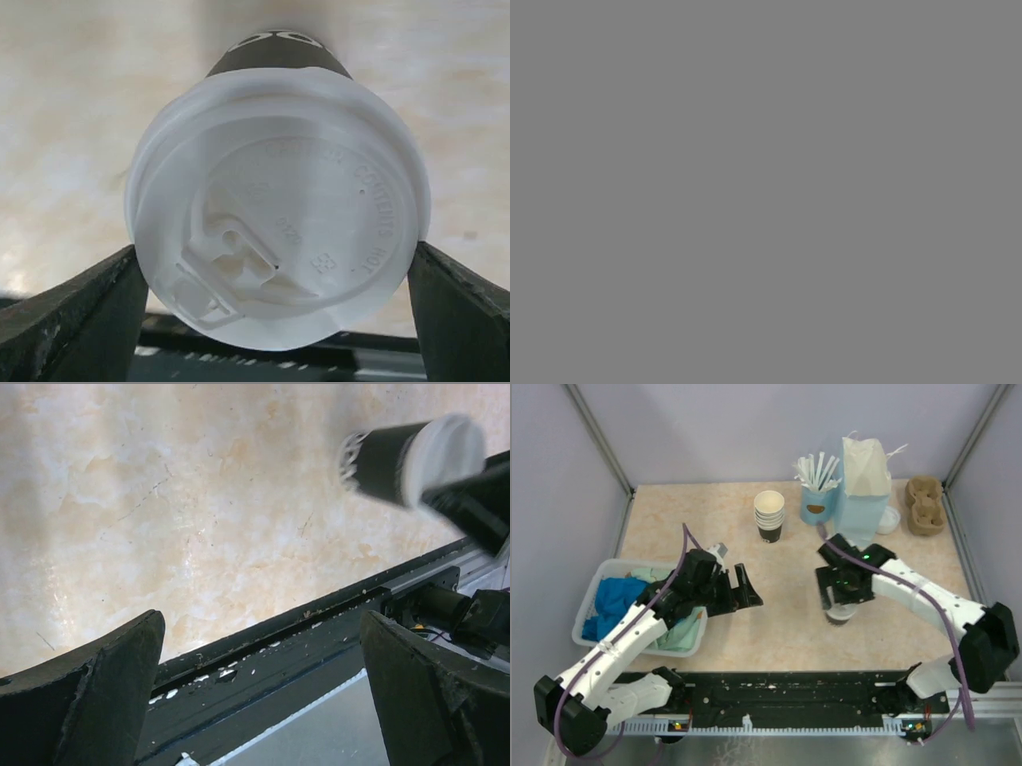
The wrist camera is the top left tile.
> How wide should I open the fingers to get around the takeout coffee at (278, 220)?
Around 8.1 cm, I'd say.
